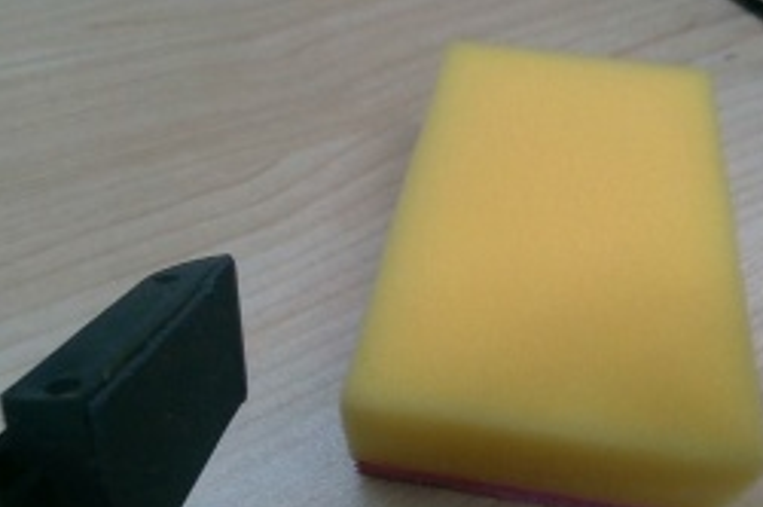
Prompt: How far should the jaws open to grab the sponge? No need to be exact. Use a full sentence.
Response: From the image, the width of the sponge is estimated at 7cm.

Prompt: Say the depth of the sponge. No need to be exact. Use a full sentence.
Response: Along the camera's viewing axis, the sponge is 11cm out.

